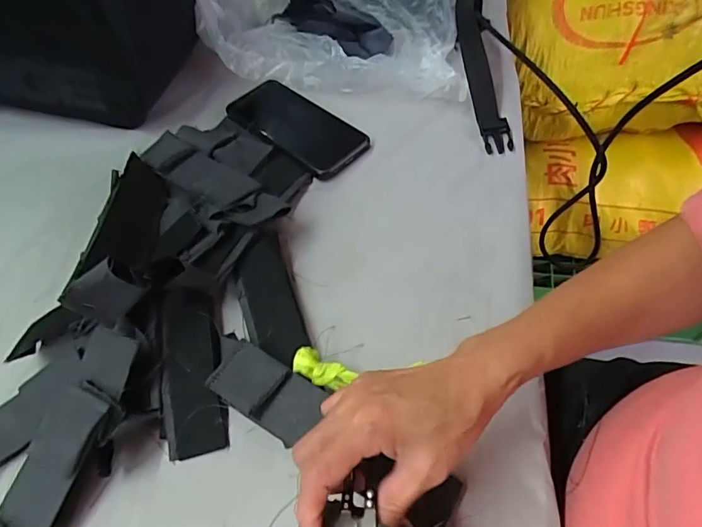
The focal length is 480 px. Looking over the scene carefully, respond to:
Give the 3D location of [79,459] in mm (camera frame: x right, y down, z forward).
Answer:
(-192, 139, 339)

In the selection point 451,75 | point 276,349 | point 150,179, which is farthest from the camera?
point 451,75

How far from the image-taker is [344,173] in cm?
49.4

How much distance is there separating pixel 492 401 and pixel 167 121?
18.75 inches

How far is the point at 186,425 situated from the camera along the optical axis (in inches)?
14.48

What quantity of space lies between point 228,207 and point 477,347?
24.8cm

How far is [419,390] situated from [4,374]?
35.0 centimetres

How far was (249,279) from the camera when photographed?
42.7 cm

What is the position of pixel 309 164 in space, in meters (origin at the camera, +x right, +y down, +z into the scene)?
(-0.043, -0.104, 0.502)

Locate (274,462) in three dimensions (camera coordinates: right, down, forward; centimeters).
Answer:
(-5.7, 14.8, 35.7)

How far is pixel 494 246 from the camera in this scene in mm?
437

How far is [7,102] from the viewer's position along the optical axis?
55.1 cm

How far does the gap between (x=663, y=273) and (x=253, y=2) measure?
568 millimetres

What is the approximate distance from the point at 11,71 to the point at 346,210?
1.285 ft

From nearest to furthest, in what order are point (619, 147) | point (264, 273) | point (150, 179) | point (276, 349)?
point (276, 349)
point (264, 273)
point (150, 179)
point (619, 147)

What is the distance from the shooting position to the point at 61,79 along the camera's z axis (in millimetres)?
509

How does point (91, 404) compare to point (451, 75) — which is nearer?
point (91, 404)

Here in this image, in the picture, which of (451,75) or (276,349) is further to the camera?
(451,75)

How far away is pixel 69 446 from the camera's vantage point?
339 mm

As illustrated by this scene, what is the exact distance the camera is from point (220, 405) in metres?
0.365

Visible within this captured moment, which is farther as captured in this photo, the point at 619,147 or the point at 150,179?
the point at 619,147

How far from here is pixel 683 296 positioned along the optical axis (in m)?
0.319

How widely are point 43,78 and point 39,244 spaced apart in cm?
18.1
